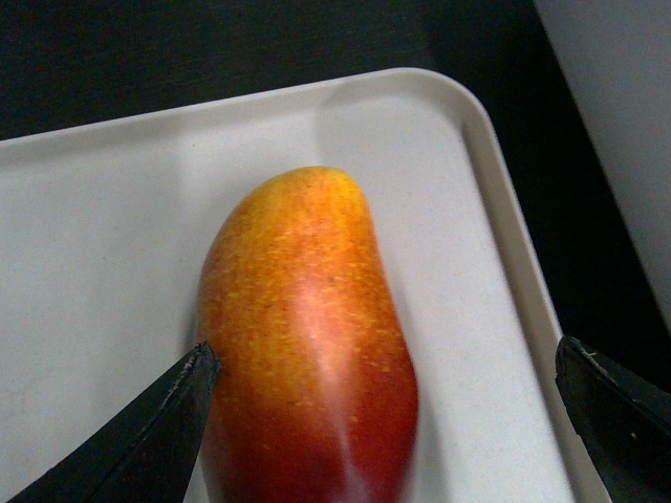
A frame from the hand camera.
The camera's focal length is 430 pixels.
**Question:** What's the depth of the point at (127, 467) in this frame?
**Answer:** 0.067 meters.

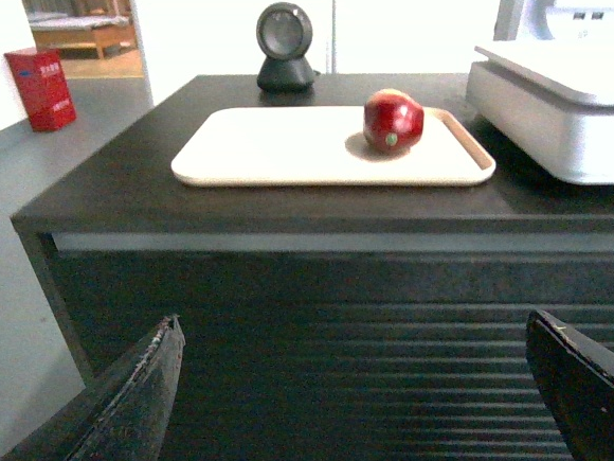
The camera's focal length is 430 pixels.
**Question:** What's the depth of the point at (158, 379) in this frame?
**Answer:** 0.087 meters.

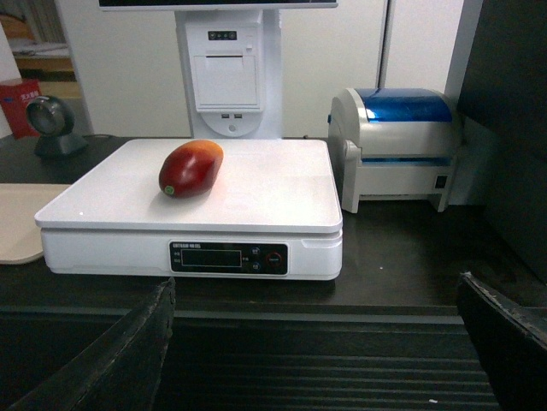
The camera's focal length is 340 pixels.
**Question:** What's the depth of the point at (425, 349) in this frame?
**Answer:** 0.418 meters.

